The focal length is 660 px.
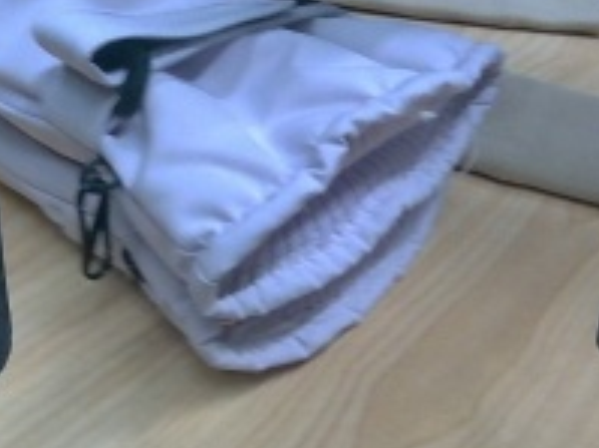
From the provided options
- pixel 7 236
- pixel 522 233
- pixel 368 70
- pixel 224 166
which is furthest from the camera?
pixel 522 233

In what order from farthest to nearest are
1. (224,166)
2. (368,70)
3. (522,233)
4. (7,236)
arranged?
(522,233) → (7,236) → (368,70) → (224,166)

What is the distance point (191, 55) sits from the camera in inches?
6.46

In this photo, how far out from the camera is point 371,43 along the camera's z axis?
181 millimetres

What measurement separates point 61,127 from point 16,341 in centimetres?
5.7

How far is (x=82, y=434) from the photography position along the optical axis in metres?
0.15

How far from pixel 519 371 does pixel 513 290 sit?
3.2 cm

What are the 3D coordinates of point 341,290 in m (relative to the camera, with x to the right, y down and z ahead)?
(0.011, 0.018, 0.180)

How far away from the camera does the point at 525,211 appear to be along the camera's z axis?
0.776ft

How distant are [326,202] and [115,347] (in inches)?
2.59

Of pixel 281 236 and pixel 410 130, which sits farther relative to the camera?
pixel 410 130

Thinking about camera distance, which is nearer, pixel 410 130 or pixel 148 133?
pixel 148 133

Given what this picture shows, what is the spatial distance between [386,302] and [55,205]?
0.10 metres

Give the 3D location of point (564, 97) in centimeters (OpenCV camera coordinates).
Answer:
(12.2, -5.9, 31.3)

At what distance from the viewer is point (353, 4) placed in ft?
1.27

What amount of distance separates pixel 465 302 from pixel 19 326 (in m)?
0.12

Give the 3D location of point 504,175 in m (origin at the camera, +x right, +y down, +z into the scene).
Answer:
(0.076, -0.018, 0.251)

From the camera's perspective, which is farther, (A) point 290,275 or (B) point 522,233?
(B) point 522,233

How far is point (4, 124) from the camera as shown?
195 mm

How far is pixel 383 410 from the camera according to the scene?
16.1 centimetres

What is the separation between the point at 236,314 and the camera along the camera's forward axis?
147 mm

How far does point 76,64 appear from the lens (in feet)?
0.52
